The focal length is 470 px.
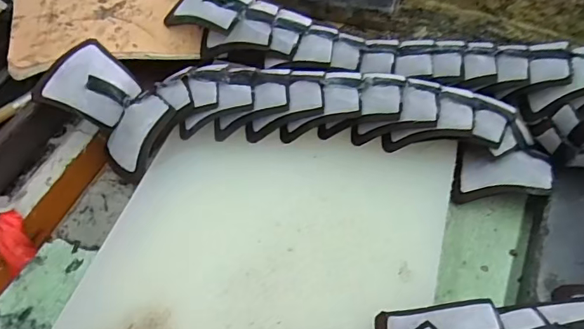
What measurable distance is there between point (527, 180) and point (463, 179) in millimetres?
49

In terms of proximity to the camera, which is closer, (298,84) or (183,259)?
(183,259)

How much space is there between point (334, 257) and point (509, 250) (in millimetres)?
143

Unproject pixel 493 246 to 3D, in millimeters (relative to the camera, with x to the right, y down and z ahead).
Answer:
(162, 66, 376)

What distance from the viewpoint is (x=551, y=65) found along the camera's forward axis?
43.4 cm

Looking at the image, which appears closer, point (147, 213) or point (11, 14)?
point (147, 213)

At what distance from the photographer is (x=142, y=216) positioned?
37.2cm

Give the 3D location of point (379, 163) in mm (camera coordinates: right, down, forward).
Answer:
(75, -1, 400)

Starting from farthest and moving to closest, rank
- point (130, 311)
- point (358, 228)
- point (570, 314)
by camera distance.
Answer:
point (358, 228), point (130, 311), point (570, 314)

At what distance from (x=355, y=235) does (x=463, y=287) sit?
0.09m

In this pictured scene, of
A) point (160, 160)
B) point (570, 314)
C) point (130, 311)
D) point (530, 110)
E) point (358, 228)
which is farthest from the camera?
point (530, 110)

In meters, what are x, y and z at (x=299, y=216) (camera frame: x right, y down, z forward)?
(0.006, 0.041, 0.374)

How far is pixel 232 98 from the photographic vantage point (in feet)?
1.33

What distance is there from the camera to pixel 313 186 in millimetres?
390

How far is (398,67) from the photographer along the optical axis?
45.5 centimetres

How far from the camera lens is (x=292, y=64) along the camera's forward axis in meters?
0.46

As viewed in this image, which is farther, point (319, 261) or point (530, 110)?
point (530, 110)

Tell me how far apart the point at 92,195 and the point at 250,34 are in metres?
0.21

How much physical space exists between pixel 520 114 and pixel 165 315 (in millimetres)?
374

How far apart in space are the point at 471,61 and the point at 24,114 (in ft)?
1.36

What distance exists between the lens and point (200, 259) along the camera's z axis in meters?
0.35

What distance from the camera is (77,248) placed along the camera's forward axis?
0.39 m

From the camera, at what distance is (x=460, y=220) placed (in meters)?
0.39
